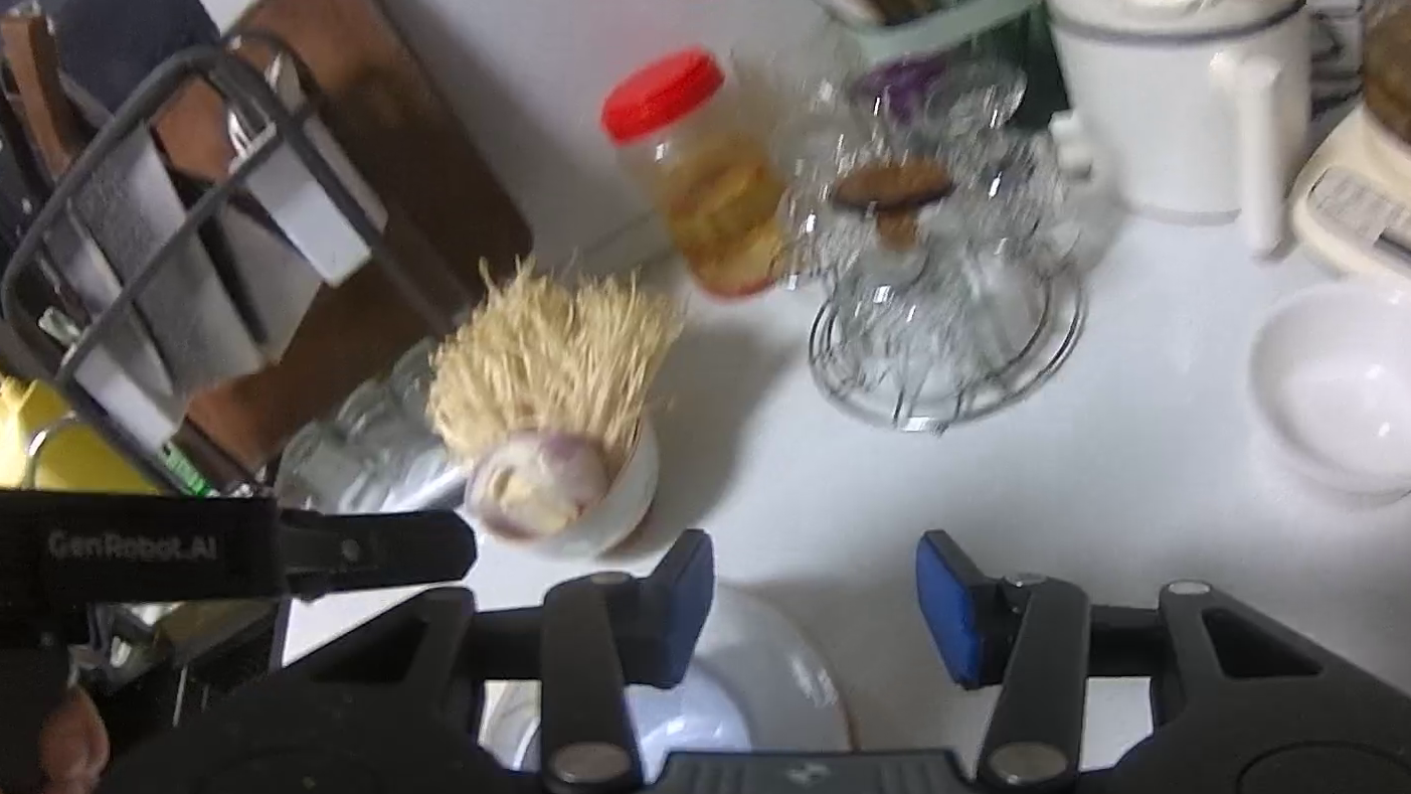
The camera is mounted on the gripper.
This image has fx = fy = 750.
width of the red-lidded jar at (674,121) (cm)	8.8
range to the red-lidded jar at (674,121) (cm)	46.7
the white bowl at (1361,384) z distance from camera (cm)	30.1
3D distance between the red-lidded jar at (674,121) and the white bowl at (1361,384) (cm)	43.8
